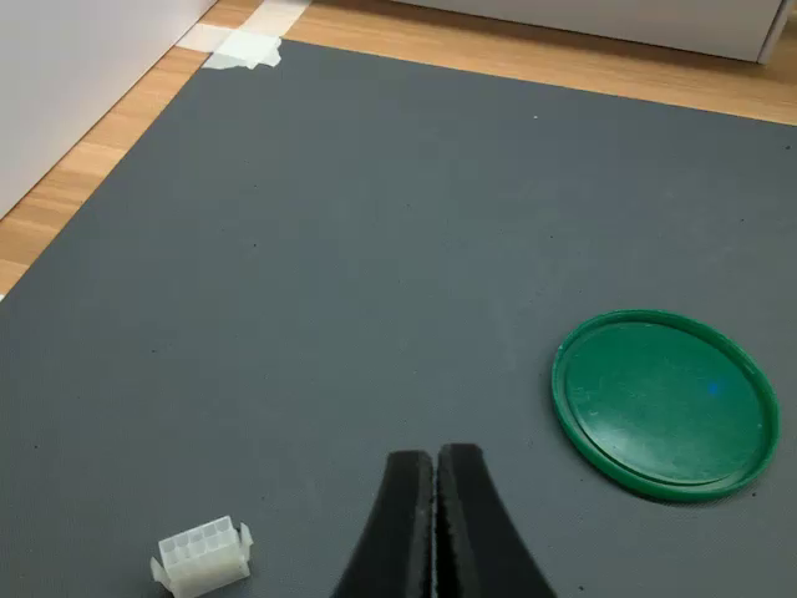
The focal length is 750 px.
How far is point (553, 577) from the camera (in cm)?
25.5
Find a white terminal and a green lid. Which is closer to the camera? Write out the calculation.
White terminal: at (203, 557), depth ~ 23.9 cm
Green lid: at (664, 403), depth ~ 29.8 cm
Compare the depths: 23.9 < 29.8
Closer: white terminal
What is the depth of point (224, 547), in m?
0.240
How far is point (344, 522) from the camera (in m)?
0.266
